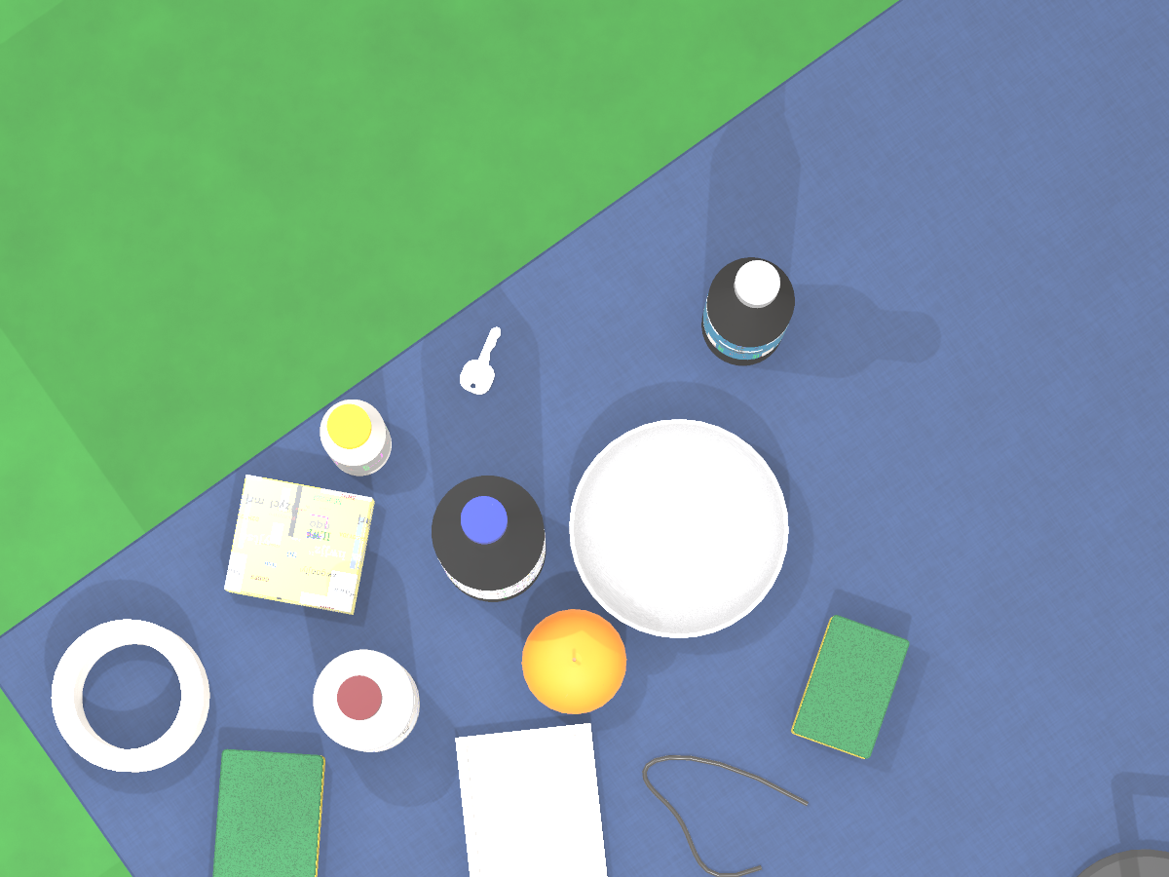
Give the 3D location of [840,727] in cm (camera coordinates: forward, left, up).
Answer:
(279.2, -18.1, -20.5)

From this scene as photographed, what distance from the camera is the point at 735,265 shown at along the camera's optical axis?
8.867ft

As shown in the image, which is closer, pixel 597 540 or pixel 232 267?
pixel 597 540

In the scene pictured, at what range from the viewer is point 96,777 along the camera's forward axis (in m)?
2.82

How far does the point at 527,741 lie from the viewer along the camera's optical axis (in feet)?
9.25

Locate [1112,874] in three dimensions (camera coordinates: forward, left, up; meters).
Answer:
(2.798, -0.375, -0.310)

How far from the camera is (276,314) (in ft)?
12.19

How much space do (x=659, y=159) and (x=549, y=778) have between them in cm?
104.8

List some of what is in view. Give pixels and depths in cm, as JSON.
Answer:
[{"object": "key", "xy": [480, 367], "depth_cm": 284.5}]

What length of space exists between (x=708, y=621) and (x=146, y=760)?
0.41m

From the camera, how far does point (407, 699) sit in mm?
2704

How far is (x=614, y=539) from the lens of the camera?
2.83 meters

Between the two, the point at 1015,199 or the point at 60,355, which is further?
the point at 60,355

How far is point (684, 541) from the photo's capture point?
2833mm

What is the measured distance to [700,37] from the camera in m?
3.74

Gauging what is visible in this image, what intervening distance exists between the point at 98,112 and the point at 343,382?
34.7 cm

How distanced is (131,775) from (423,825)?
0.21m
